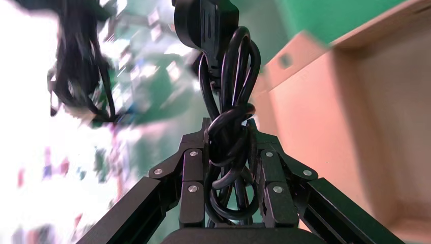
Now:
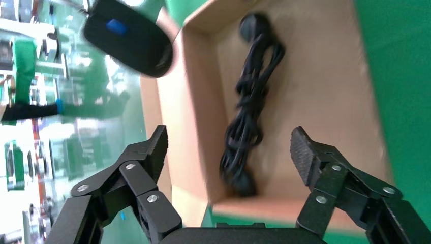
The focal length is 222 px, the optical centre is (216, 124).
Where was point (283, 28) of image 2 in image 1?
out of view
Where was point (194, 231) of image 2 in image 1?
on the gripper
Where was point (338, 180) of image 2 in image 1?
on the gripper
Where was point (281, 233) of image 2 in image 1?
on the gripper
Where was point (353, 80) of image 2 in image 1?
out of view
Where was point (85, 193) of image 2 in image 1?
on the gripper
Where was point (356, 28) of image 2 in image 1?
out of view
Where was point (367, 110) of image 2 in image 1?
out of view
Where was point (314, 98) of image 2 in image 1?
out of view
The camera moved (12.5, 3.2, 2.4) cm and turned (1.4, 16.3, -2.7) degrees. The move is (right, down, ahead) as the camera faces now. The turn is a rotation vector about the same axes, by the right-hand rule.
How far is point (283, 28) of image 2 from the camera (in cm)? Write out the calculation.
Same point in image 1: out of view, so can't triangulate
Depth ≈ 23.6 cm
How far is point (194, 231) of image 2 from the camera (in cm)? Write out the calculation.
Same point in image 1: it moves with the camera, so can't triangulate
Depth ≈ 7.4 cm
